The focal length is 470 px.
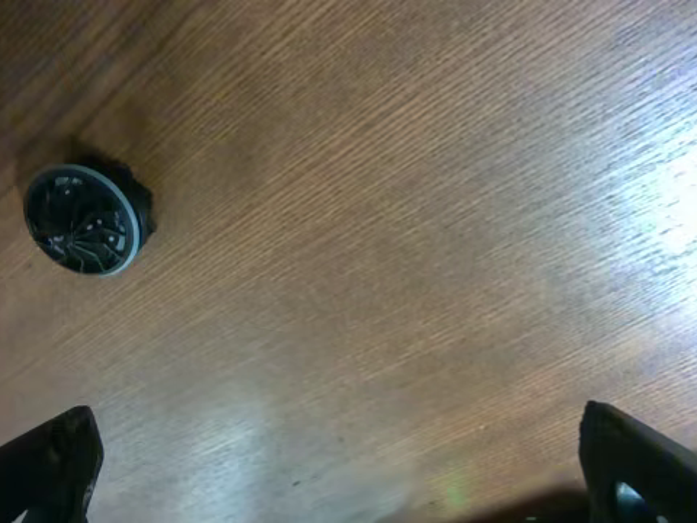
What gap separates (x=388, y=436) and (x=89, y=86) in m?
0.232

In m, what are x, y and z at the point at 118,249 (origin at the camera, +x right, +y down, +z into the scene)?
(-0.103, -0.005, 0.205)

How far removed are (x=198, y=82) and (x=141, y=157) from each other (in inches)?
1.76

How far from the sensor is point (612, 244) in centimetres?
21.0

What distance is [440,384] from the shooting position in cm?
25.0

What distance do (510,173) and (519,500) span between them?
0.199 meters

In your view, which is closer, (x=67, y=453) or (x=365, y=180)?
(x=67, y=453)

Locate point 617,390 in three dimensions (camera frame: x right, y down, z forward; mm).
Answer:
(136, 65, 243)

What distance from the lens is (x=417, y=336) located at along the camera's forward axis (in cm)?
23.9

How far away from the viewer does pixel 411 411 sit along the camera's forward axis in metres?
0.260

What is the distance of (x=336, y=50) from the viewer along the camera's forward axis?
185 millimetres

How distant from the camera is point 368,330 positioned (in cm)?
23.9

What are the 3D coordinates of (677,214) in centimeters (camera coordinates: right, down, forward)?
(13.8, -2.0, 20.3)

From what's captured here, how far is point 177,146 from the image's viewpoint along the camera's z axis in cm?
20.6

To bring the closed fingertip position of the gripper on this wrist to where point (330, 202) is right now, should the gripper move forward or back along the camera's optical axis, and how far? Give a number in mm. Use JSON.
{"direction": "forward", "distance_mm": 117}

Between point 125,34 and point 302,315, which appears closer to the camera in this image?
point 125,34

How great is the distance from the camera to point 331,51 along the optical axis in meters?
0.185

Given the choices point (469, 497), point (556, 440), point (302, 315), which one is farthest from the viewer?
point (469, 497)

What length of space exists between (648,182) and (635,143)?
0.018 metres

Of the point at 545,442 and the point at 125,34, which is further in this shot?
the point at 545,442

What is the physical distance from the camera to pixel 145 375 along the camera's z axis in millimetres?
264

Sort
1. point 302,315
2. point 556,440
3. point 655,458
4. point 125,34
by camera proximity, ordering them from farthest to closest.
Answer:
point 556,440
point 302,315
point 125,34
point 655,458

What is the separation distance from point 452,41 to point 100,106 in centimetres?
15.0

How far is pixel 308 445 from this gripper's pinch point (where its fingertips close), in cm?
19.8

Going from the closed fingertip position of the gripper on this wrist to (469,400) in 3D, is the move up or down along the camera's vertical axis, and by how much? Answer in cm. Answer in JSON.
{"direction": "down", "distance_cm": 3.9}

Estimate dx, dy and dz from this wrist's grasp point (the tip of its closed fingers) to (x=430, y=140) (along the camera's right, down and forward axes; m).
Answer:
(0.038, -0.085, 0.102)

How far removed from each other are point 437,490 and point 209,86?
0.255 m
